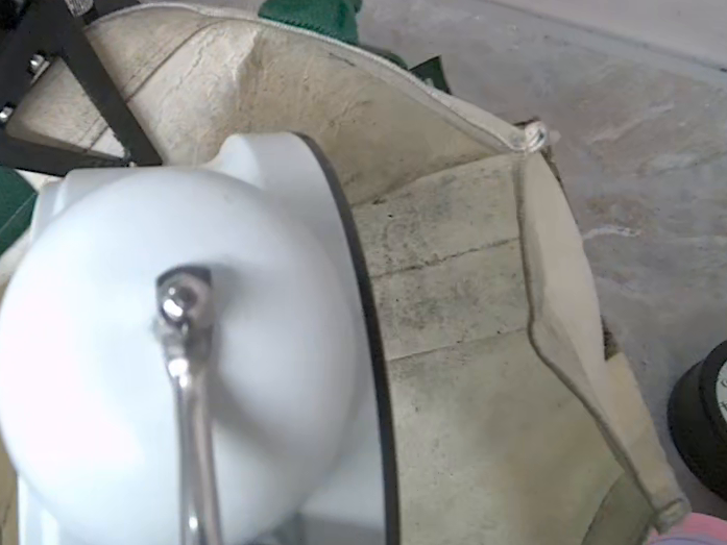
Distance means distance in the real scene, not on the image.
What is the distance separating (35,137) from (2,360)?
0.649ft

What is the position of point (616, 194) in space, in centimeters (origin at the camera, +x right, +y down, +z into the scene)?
(18.2, -5.9, 56.7)

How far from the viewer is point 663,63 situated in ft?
2.058

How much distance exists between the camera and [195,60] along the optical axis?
25.9 centimetres

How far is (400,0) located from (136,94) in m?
0.476

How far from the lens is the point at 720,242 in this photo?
54.5 cm

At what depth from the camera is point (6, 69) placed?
0.754 feet

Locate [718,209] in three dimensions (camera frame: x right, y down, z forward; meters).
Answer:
(0.245, -0.047, 0.558)

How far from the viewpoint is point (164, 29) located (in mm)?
260

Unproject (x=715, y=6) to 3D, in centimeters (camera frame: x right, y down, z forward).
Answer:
(27.7, -20.6, 61.3)

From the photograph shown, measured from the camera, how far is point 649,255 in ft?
1.775

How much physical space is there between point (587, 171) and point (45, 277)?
542 mm

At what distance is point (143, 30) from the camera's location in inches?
10.21

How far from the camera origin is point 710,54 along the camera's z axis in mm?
643

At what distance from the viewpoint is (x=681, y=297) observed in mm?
526
